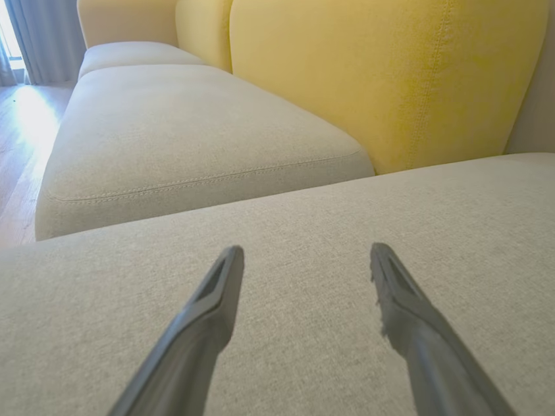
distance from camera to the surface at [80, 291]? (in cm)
The surface at [80, 291] sits about 22.6 centimetres away.
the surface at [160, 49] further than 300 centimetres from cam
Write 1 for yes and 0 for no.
0
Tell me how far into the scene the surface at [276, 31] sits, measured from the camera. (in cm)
Around 99.4 centimetres.
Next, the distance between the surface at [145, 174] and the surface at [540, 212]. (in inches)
About 19.3 inches.
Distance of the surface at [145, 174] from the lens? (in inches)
Roughly 18.9 inches.
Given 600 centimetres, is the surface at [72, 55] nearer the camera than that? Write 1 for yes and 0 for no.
1
